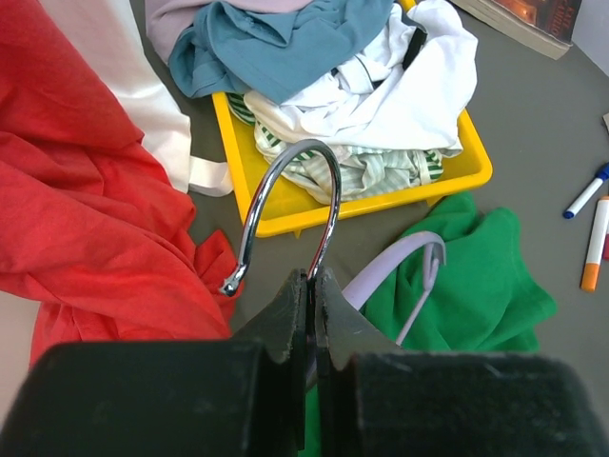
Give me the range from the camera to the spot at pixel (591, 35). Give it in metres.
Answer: 0.543 metres
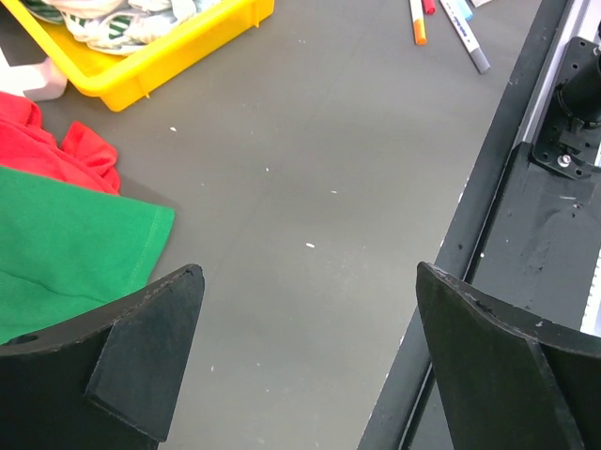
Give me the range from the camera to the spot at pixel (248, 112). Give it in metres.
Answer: 0.394 metres
